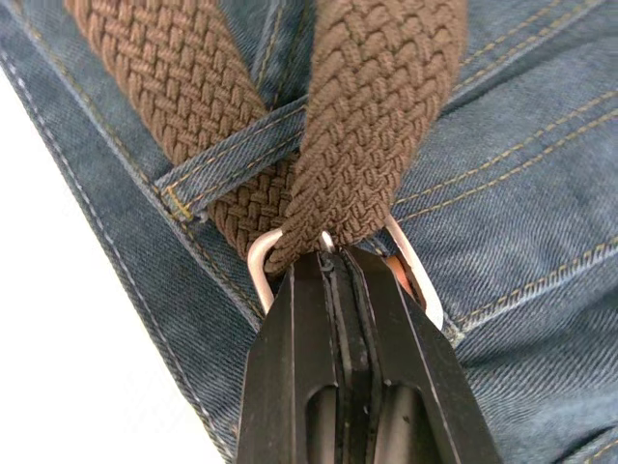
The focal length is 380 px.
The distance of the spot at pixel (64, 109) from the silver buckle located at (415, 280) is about 116mm.
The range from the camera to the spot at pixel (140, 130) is 109mm.
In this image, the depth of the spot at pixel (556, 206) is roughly 103mm.
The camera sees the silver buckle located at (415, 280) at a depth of 89mm.
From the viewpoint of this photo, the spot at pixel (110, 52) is 95mm away.
